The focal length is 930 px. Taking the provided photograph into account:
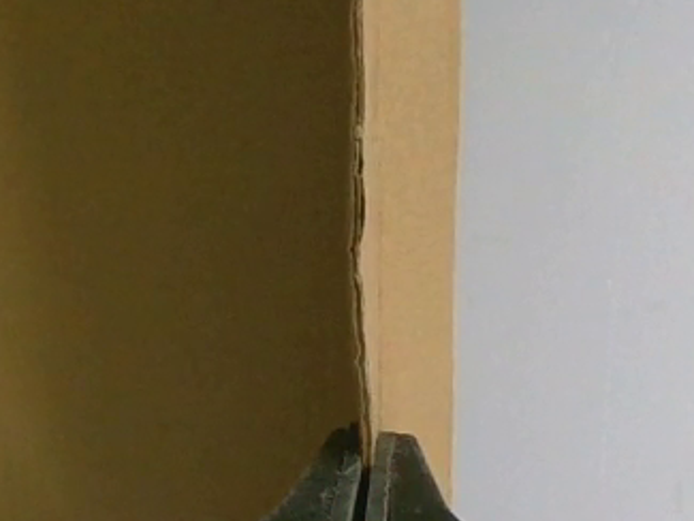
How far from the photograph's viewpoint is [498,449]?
2.061ft

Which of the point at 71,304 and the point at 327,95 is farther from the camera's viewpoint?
the point at 71,304

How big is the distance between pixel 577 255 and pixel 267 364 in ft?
1.32

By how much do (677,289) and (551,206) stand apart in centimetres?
9.4

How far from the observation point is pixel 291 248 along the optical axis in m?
0.18

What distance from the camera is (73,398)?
0.669 ft

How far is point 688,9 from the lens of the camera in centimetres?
48.8

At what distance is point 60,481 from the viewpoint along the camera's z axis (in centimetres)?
21.1

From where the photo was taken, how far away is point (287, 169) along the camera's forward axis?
0.586ft

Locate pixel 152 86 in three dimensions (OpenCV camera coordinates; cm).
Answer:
(-3.6, -3.2, 18.1)

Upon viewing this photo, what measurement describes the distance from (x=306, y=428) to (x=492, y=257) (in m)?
0.40

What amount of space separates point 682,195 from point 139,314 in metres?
0.41

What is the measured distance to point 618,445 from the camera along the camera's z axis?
0.61 metres

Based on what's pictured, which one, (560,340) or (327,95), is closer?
(327,95)

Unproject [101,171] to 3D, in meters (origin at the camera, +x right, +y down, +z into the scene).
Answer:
(-0.048, -0.017, 0.188)

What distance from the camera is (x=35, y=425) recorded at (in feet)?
0.69

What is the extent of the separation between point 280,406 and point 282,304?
0.02 meters

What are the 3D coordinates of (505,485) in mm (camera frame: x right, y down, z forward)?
(112, 159, 639)

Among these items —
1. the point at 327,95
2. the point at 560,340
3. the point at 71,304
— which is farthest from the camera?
the point at 560,340

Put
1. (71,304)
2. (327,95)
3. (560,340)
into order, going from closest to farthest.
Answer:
(327,95) < (71,304) < (560,340)

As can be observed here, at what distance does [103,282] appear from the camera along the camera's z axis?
195mm

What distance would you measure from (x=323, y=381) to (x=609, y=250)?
1.323 ft
